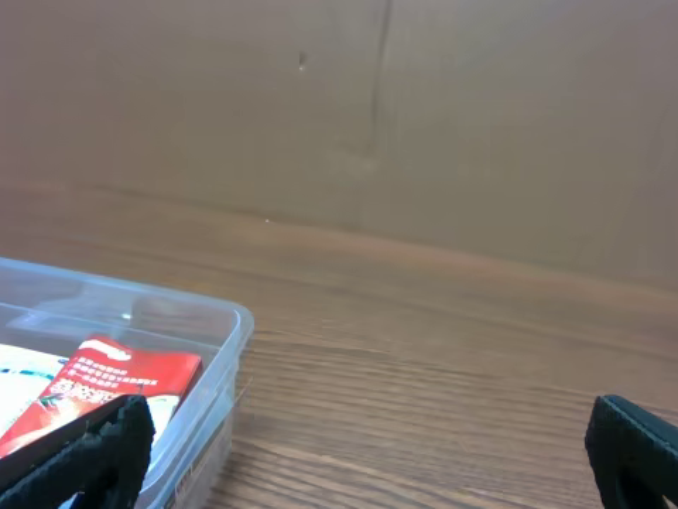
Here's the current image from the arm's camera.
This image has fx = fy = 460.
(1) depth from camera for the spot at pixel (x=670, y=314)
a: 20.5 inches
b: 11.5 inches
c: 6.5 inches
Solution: a
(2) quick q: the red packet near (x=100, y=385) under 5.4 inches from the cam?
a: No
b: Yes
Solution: a
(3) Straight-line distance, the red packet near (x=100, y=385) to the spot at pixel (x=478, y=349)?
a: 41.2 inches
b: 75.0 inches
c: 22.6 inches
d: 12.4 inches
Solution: d
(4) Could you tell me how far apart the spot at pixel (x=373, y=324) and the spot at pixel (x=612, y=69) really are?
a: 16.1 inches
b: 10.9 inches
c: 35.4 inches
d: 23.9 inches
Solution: a
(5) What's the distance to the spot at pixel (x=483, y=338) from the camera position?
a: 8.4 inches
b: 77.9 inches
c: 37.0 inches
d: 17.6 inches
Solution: d
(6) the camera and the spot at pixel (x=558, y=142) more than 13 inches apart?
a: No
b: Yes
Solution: b
